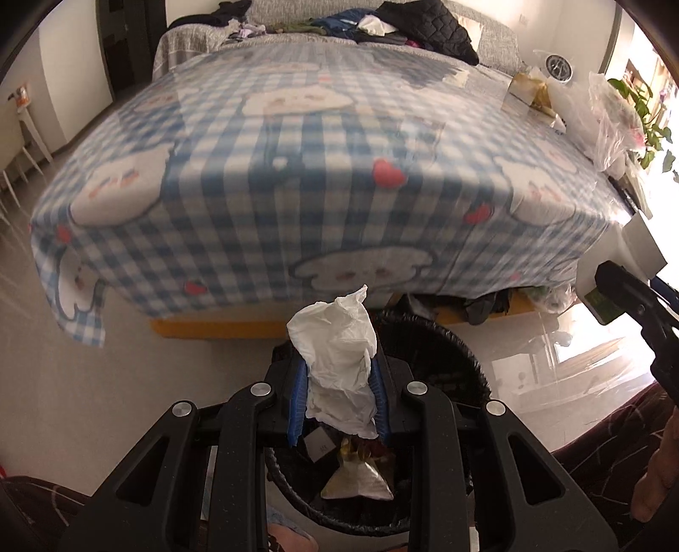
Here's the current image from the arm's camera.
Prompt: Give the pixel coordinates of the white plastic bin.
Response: Not in view

Prompt: Can you measure the crumpled white tissue located at column 340, row 361 to the spot at column 361, row 388?
Response: 1.4 centimetres

Prompt: What's the z-distance of the spot at column 369, row 385 from the camera?
Response: 9.5 centimetres

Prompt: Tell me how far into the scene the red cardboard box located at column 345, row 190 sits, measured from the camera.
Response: Not in this picture

Prompt: Tell me if the spot at column 274, row 170 is nearer to the camera than 30 centimetres. Yes or no?
Response: Yes

